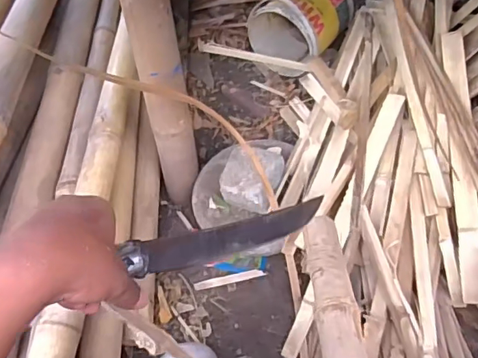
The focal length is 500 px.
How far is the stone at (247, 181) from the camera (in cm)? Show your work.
Edges: (255, 147), (255, 213)
True span ≈ 12.6 cm
Apparent span = 213 - 147 = 66 px
Depth = focal length · true span / apparent span = 500 · 12.6 / 66 = 95.5 cm
